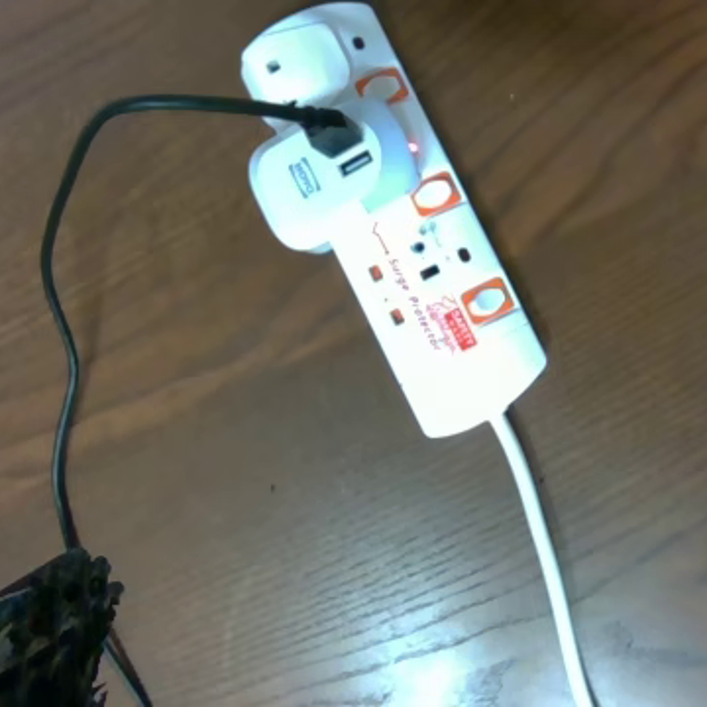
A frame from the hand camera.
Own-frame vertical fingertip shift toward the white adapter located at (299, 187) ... up
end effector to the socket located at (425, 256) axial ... 8.2 inches
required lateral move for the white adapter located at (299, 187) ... left
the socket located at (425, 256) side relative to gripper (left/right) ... right
